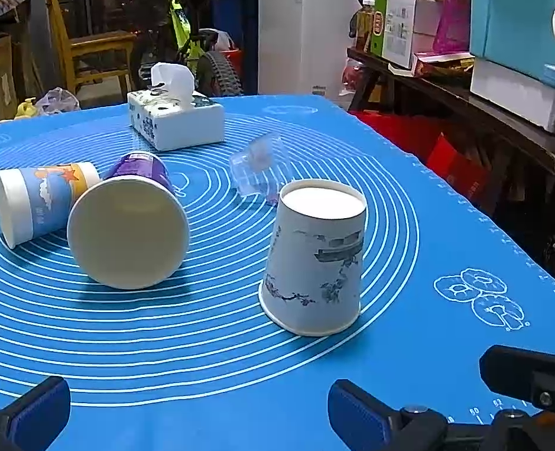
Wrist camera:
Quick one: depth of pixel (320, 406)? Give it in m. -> 0.213 metres
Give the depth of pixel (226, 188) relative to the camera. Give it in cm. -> 42.4 centimetres
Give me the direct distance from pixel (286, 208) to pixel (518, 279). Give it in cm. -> 22.3 centimetres
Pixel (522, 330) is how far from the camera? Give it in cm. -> 27.4 centimetres
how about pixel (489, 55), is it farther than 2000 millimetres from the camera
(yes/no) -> no
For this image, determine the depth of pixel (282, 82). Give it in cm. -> 179.3 centimetres
